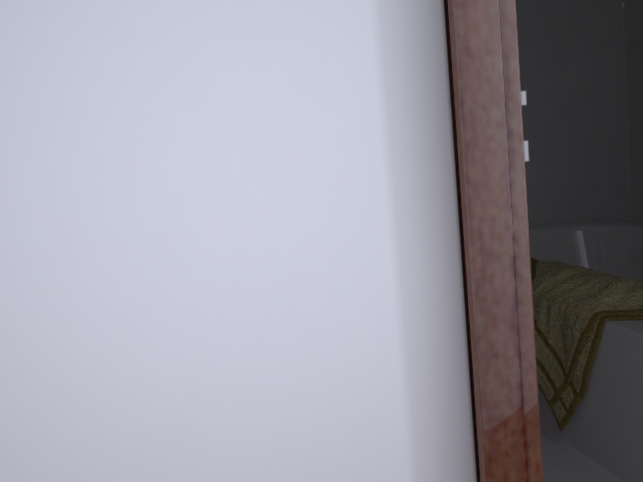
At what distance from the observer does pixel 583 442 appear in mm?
2653

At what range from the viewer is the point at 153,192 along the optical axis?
1.03 meters

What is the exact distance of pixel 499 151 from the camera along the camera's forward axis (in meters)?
1.07

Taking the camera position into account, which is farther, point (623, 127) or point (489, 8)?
point (623, 127)

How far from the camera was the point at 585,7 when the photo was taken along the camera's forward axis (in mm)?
3973

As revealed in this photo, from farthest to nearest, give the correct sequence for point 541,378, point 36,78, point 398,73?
1. point 541,378
2. point 398,73
3. point 36,78

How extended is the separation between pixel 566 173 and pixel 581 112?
0.29 m

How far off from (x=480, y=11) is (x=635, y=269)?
117 inches

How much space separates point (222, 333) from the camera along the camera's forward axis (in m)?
1.07

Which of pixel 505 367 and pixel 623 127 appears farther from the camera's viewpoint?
pixel 623 127

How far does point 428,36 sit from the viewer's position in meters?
1.09

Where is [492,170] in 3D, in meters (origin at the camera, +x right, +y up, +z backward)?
(0.21, 0.08, -1.07)

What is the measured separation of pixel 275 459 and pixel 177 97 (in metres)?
0.46

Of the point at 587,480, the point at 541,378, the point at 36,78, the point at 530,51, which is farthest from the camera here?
the point at 530,51

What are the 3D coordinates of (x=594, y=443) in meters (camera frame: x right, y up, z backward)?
(0.79, -0.59, -2.59)

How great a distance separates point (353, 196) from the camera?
109 cm

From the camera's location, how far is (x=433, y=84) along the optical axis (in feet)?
3.59

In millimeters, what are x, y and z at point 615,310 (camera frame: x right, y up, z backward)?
(813, -191, -2462)

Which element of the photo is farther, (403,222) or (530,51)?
(530,51)

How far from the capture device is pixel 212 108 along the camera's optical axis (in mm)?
1037

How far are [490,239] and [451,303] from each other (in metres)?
0.11

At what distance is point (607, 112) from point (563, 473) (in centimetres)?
205

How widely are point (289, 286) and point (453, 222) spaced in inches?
8.9
